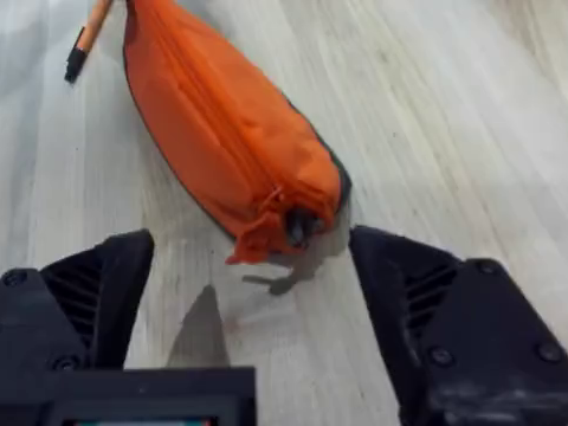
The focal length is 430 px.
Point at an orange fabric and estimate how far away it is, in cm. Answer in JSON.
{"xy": [247, 155], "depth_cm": 20.0}
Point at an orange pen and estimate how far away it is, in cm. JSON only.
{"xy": [90, 31], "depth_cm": 40.4}
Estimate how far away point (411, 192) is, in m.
0.25
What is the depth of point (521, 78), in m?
0.27
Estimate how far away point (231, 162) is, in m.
0.20
